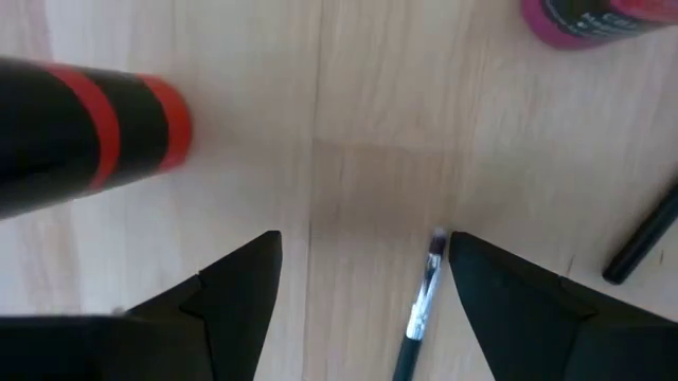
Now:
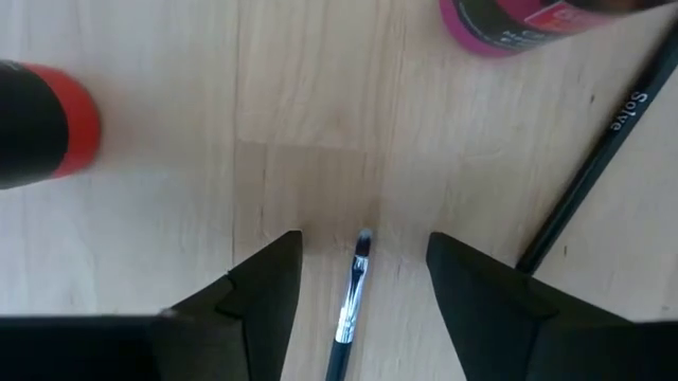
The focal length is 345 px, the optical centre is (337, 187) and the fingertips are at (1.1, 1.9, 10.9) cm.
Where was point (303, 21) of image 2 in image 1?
[383, 24]
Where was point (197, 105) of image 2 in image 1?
[279, 106]
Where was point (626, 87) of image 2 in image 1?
out of view
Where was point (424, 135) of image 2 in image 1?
[506, 133]
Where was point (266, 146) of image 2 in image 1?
[343, 145]
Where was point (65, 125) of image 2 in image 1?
[166, 129]
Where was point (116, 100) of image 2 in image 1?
[206, 103]
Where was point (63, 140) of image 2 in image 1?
[164, 142]
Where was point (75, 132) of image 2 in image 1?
[173, 135]
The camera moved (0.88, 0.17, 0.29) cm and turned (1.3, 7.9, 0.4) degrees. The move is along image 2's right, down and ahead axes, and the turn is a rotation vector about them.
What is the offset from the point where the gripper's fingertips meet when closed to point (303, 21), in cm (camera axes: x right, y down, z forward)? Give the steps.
Match in image 1: (383, 24)
Lens distortion: small
With the camera's turn undone = (383, 24) rotated by (-1.3, -7.9, -0.4) degrees = (334, 35)
Shift in x = 334 - 303 = 31 px
Pixels from centre = 334 - 337 = -3 px
Depth = (focal length * move right - pixels from centre * move ahead) / shift = (345 * 0.88 - (-3) * 0.29) / 31 = (303.6 - (-0.87)) / 31 = 304.47 / 31 = 9.8 cm
Right of the camera = (x - centre x) * depth / focal length = (303 - 337) * 9.8 / 345 = -1.0 cm
Down from the camera = (y - centre y) * depth / focal length = (21 - 187) * 9.8 / 345 = -4.7 cm
From the fingertips = (right, down, depth) - fingertips = (-1.0, -4.7, 9.8) - (1.1, 1.9, 10.9) = (-2.1, -6.6, -1.1) cm
Would the fingertips close on that exact spot? no
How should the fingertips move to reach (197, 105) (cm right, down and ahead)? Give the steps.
Match in image 1: (279, 106)
Lens distortion: small
With the camera's turn undone = (279, 106) rotated by (-1.3, -7.9, -0.4) degrees = (228, 112)
Shift in x = 228 - 197 = 31 px
Pixels from centre = 228 - 337 = -109 px
Depth = (focal length * move right - pixels from centre * move ahead) / shift = (345 * 0.88 - (-109) * 0.29) / 31 = (303.6 - (-31.61)) / 31 = 335.21 / 31 = 10.8 cm
Right of the camera = (x - centre x) * depth / focal length = (197 - 337) * 10.8 / 345 = -4.4 cm
Down from the camera = (y - centre y) * depth / focal length = (105 - 187) * 10.8 / 345 = -2.6 cm
From the fingertips = (right, down, depth) - fingertips = (-4.4, -2.6, 10.8) - (1.1, 1.9, 10.9) = (-5.5, -4.5, -0.1) cm
Would the fingertips close on that exact spot? no
